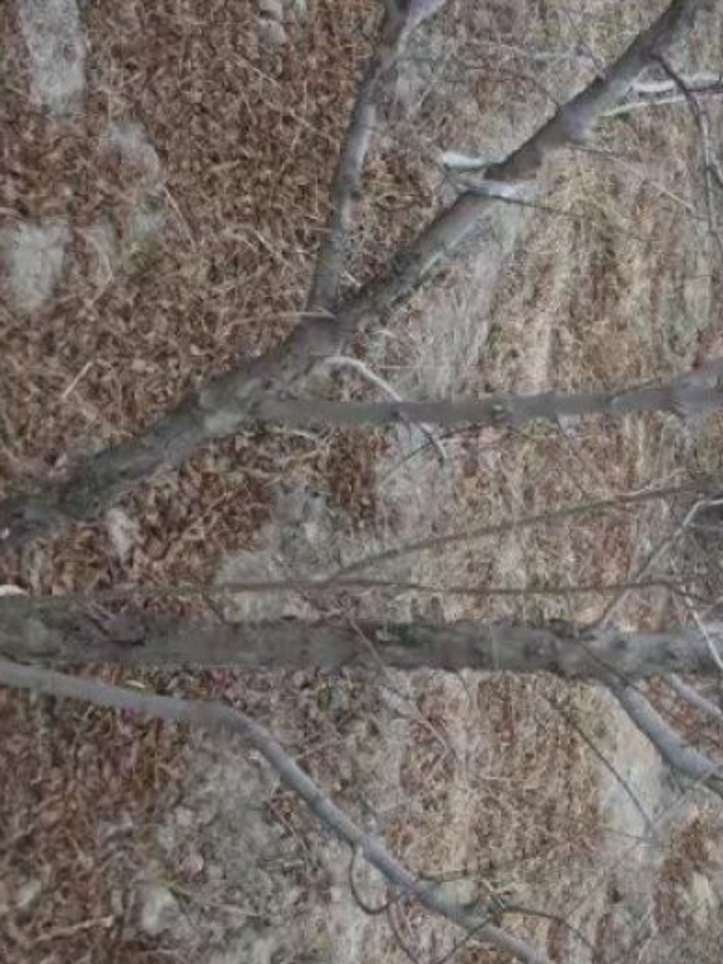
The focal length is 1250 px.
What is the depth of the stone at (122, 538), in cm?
365.2
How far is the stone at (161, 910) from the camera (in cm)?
370.9
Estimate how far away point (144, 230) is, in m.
3.785
